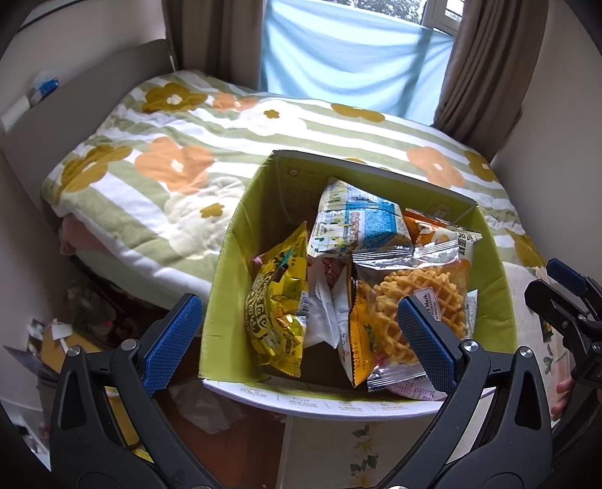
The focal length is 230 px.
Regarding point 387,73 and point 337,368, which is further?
point 387,73

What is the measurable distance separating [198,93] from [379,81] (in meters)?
1.026

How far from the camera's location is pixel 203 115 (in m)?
0.822

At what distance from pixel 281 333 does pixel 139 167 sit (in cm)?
62.4

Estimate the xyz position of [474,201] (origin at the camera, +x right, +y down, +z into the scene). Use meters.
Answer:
(0.252, -0.041, 0.266)

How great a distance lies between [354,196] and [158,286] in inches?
19.25

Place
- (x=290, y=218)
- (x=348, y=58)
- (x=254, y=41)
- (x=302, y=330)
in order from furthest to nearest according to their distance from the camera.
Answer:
(x=348, y=58), (x=254, y=41), (x=290, y=218), (x=302, y=330)

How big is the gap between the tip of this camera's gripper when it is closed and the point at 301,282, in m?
0.049

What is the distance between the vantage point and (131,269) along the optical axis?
0.447m

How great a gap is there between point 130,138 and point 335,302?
868mm

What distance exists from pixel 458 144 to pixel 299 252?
4.341 ft

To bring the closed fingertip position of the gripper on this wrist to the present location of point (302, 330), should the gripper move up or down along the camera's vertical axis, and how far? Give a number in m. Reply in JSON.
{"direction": "down", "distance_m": 0.039}

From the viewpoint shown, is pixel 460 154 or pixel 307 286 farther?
pixel 460 154

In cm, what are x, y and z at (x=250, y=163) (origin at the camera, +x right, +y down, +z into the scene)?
(-16.4, -21.8, 72.0)

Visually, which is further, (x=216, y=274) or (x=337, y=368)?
(x=337, y=368)

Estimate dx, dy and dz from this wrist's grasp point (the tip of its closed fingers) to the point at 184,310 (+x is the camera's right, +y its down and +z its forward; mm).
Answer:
(-50, -1, -44)

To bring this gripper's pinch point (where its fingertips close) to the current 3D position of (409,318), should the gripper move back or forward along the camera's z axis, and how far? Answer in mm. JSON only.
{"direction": "back", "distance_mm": 39}

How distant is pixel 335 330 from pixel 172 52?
4.975 feet

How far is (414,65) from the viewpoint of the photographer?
1002 millimetres

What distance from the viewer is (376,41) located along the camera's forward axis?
3.090ft

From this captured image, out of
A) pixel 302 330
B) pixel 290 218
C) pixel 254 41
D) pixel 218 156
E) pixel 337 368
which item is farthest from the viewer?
pixel 254 41

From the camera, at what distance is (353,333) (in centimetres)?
17.6

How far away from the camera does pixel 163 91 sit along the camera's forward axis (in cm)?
79.9

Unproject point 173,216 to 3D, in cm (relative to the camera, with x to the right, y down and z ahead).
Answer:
(-32.8, -3.4, 53.3)

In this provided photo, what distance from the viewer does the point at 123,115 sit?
0.674m

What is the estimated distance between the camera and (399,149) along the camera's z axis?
87.5 cm

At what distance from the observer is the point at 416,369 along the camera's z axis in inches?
5.85
